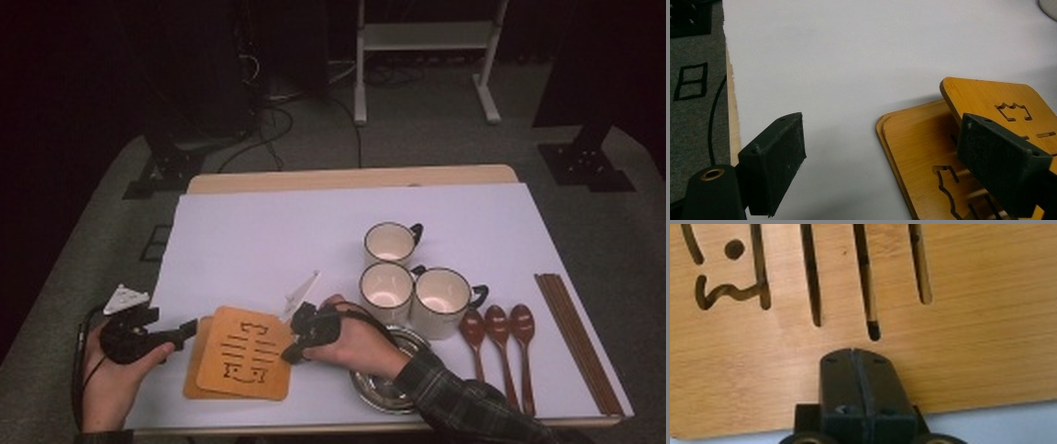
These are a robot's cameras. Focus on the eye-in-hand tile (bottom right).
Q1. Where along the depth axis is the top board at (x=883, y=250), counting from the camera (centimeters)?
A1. 12.2 centimeters

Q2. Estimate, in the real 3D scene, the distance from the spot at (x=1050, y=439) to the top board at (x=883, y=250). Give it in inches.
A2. 2.7 inches

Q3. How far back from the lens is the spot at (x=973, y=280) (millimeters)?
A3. 117 millimeters

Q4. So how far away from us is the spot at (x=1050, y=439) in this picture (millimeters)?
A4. 105 millimeters

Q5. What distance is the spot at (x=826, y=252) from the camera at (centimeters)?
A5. 12.4 centimeters

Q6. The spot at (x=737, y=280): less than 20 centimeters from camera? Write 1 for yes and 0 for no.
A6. 1

